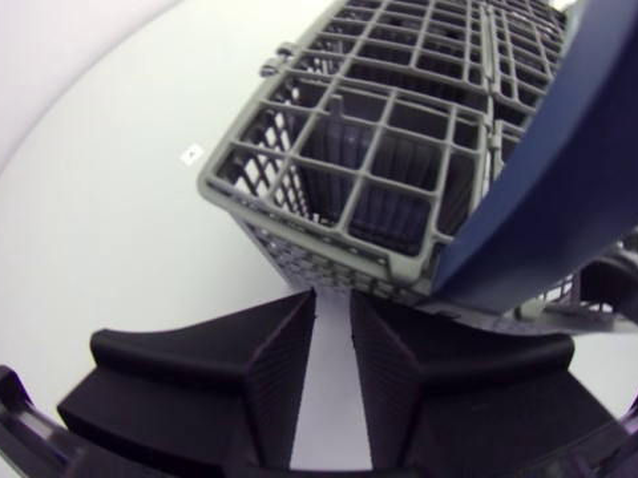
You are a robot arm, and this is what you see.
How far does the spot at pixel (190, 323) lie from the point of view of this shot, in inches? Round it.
7 in
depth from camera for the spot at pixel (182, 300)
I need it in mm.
187 mm
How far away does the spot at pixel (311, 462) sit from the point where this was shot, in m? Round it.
0.14 m
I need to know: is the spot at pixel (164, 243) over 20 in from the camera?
No
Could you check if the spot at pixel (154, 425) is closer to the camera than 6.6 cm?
Yes
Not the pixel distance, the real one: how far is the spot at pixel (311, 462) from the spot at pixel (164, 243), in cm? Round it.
18 cm
